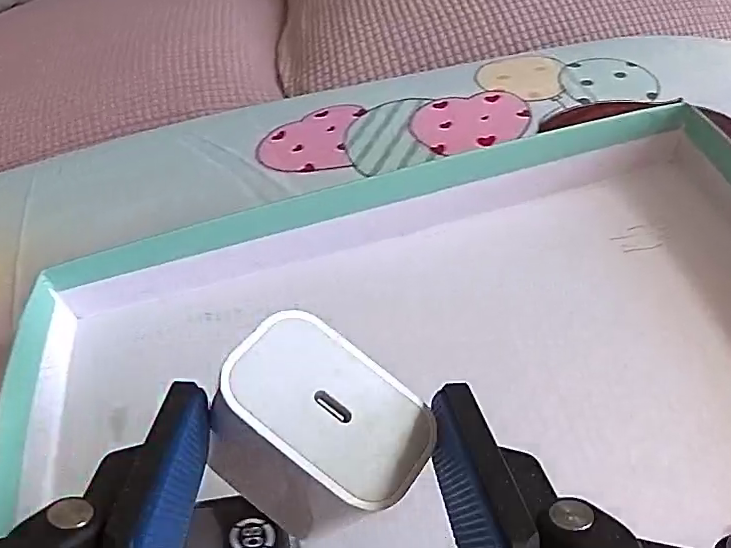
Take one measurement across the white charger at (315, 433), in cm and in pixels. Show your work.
True size ≈ 3.9 cm
Opposite edges: (226, 361), (397, 501)
Apparent size = sqrt((397 - 226)^2 + (501 - 361)^2) = 221 px
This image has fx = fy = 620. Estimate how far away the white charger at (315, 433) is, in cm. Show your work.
Depth = focal length * true size / apparent size = 620 * 3.9 / 221 = 10.9 cm
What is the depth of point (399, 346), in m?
0.213
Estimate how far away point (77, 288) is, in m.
0.249
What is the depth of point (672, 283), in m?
0.200
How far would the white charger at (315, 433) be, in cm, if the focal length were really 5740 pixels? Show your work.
Depth = focal length * true size / apparent size = 5740 * 3.9 / 221 = 101.3 cm
